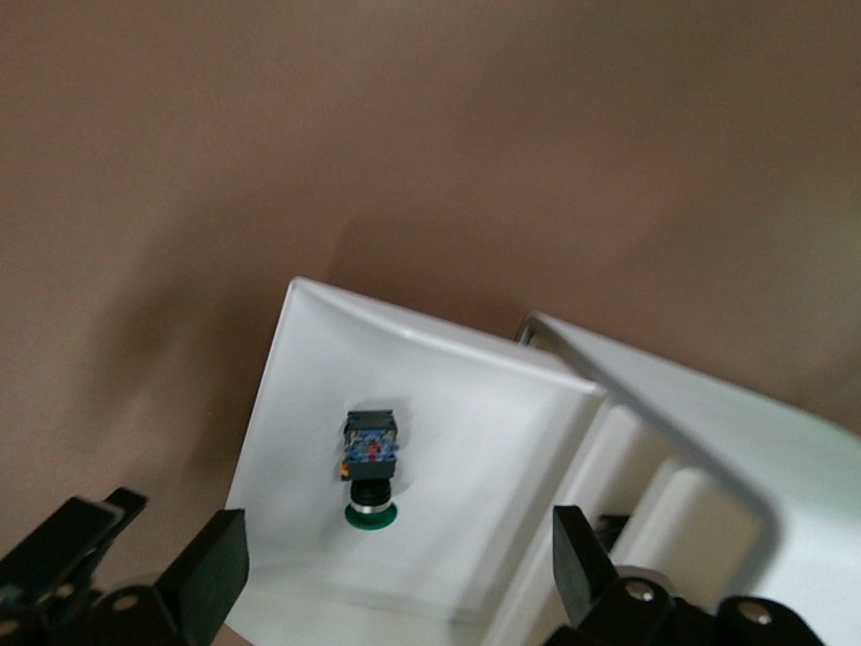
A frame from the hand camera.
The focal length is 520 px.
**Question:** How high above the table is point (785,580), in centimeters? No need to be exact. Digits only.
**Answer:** 30

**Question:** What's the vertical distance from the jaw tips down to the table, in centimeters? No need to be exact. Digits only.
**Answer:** 28

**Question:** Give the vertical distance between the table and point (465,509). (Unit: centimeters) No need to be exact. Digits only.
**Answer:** 9

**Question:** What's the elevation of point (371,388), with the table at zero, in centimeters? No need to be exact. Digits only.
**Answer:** 8

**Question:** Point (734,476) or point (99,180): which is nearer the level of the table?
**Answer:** point (99,180)

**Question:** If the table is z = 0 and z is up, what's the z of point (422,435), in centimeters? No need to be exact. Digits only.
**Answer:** 8

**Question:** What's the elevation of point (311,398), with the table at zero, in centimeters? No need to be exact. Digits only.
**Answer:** 8

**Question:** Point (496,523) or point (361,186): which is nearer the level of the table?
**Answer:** point (361,186)

